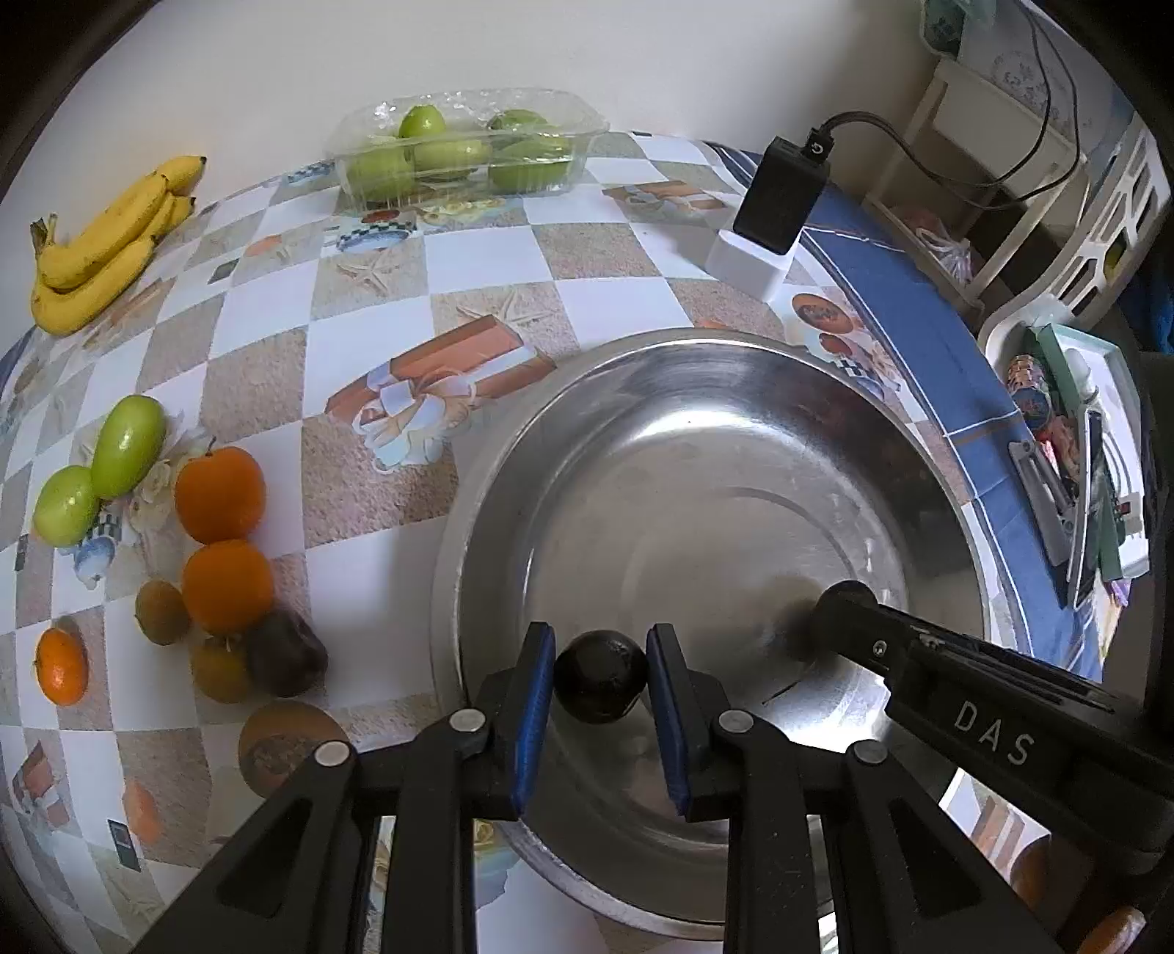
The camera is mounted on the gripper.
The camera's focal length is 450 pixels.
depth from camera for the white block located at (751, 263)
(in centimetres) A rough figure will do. 22 centimetres.
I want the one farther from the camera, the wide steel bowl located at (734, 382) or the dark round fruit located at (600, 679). The wide steel bowl.
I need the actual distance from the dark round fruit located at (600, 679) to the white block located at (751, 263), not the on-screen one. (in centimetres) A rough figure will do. 24 centimetres.
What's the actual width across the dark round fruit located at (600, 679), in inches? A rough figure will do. 1 inch.
